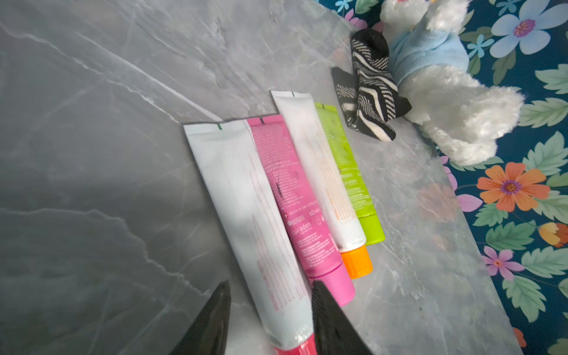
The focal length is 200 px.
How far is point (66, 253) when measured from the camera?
3.63 inches

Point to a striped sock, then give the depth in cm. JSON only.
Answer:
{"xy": [368, 92], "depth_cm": 27.4}

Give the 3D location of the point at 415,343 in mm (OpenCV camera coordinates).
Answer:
(142, 158, 202)

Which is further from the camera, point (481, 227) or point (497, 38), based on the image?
point (481, 227)

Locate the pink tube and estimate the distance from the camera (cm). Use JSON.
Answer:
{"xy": [286, 190], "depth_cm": 15.1}

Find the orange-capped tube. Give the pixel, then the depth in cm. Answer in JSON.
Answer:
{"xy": [319, 172], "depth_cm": 17.2}

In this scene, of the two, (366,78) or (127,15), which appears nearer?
(127,15)

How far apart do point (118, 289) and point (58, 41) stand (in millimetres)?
137

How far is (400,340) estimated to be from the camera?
0.626 ft

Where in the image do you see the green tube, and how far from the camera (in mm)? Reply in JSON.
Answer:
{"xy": [344, 166], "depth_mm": 194}

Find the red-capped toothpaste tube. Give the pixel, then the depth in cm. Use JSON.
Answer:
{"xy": [245, 199], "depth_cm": 13.0}

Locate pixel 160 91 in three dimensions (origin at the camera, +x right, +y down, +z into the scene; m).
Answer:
(-0.081, -0.057, 0.138)

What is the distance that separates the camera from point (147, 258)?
108mm

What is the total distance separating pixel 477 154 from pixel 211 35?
0.441 m

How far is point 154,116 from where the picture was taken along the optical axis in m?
0.131

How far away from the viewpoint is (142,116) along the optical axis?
0.127m

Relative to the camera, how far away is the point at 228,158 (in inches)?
5.38

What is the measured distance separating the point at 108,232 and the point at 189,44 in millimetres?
145

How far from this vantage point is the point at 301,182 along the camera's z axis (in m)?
0.160

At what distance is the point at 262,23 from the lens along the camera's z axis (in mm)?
228

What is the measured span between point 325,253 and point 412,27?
39.1 cm

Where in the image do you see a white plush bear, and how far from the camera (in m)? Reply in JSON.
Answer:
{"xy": [445, 92], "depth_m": 0.279}
